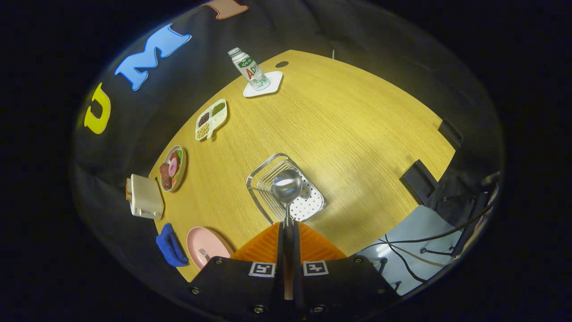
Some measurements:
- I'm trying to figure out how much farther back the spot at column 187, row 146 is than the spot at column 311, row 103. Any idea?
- About 13.7 cm.
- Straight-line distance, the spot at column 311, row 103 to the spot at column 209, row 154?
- About 35.0 cm.
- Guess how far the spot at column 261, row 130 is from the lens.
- About 37.2 cm.
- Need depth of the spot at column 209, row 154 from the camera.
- About 41.3 cm.
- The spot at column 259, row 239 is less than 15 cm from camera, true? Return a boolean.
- True
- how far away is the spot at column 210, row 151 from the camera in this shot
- About 41.6 cm.
